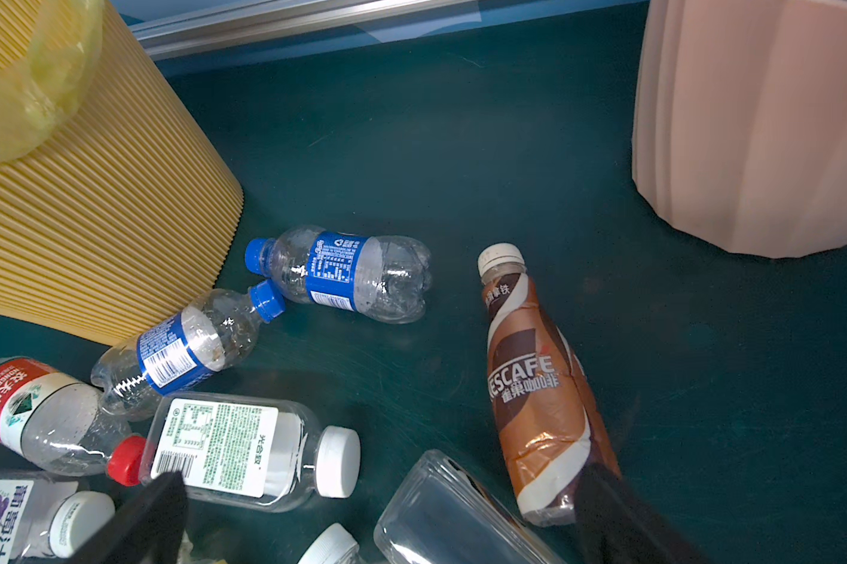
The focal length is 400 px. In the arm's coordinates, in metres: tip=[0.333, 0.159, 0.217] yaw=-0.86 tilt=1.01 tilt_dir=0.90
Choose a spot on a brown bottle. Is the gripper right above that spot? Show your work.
Brown bottle: at (553, 434)
Spot straight below the gripper: (438, 497)
Gap right in the image ≈ 0.064 m
Gap up in the image ≈ 0.027 m
Image right, in the arm's axes = (cos(yaw), sin(yaw)) = (cos(-0.86), sin(-0.86)) = (0.652, -0.758)
Image up, in the arm's axes = (-sin(yaw), cos(yaw)) = (0.758, 0.652)
Move = gap right · image right + gap up · image up = 0.064 · (0.652, -0.758) + 0.027 · (0.758, 0.652) = (0.062, -0.031) m
Target = tip + move = (0.333, 0.159) + (0.062, -0.031) = (0.395, 0.128) m
Length of the move = √(0.062² + (-0.031)²) = 0.069 m
Lined up (within 0.02 m)? 0.069 ≥ 0.02, so no
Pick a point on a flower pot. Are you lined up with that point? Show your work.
Flower pot: at (784, 141)
Spot straight below the gripper: (438, 497)
Gap right in the image ≈ 0.179 m
Gap up in the image ≈ 0.131 m
Image right, in the arm's axes = (cos(yaw), sin(yaw)) = (cos(-0.86), sin(-0.86)) = (0.652, -0.758)
Image up, in the arm's axes = (-sin(yaw), cos(yaw)) = (0.758, 0.652)
Move = gap right · image right + gap up · image up = 0.179 · (0.652, -0.758) + 0.131 · (0.758, 0.652) = (0.216, -0.050) m
Target = tip + move = (0.333, 0.159) + (0.216, -0.050) = (0.549, 0.109) m
Length of the move = √(0.216² + (-0.050)²) = 0.222 m
Lined up (within 0.02 m)? 0.222 ≥ 0.02, so no
